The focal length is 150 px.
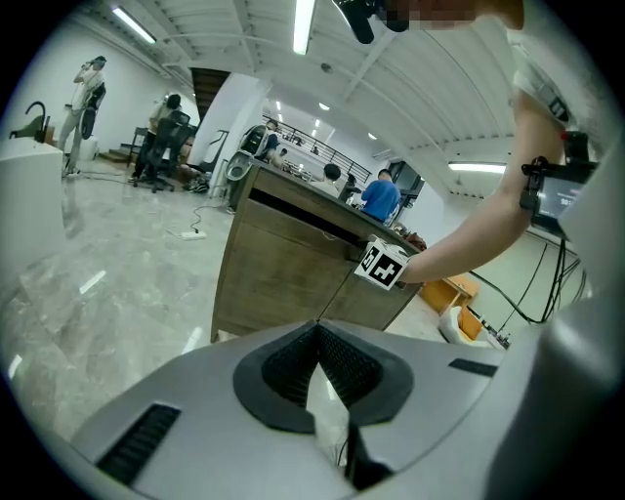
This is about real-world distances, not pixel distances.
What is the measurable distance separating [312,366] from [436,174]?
4.703 m

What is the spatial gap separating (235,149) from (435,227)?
17.287 ft

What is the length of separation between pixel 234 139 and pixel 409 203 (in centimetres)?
593.1

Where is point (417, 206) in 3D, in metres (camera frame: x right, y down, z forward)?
(3.494, -1.386, 4.348)

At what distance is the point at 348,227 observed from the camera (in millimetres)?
420

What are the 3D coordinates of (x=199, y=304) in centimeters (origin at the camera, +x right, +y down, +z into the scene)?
(-63.8, 31.7, 66.5)

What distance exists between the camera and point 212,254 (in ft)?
3.543

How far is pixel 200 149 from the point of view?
2420mm

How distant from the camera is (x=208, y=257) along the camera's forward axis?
1.028m

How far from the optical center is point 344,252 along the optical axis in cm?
45.1

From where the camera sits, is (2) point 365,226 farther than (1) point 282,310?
No

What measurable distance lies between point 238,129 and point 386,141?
3028 millimetres

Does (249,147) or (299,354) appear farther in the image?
(249,147)

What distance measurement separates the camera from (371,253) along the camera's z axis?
30.5 cm

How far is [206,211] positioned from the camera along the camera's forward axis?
173.7 centimetres

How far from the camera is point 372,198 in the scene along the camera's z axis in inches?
71.04

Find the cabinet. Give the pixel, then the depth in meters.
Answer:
(284,273), 0.444 meters

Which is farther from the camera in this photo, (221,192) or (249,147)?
(221,192)
